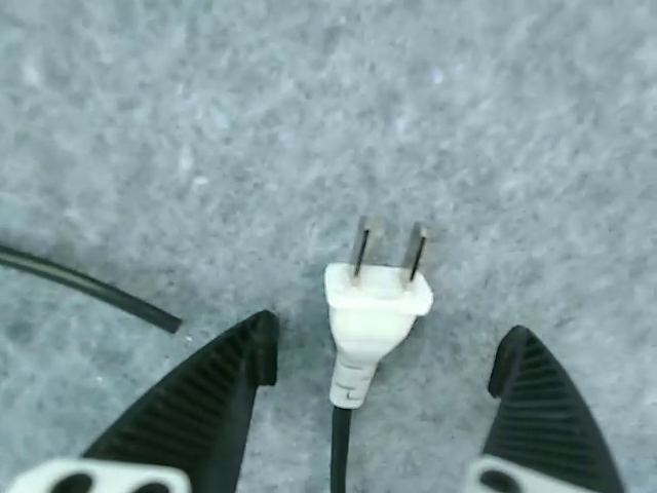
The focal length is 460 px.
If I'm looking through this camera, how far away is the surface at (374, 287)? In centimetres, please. roughly 11.7 centimetres
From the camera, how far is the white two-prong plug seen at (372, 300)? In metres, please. roughly 0.115 metres
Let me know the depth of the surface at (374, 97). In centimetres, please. roughly 10.1 centimetres
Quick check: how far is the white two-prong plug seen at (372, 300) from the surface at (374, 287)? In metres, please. roughly 0.004 metres
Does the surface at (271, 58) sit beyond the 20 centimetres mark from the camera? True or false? false
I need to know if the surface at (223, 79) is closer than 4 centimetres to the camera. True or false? false
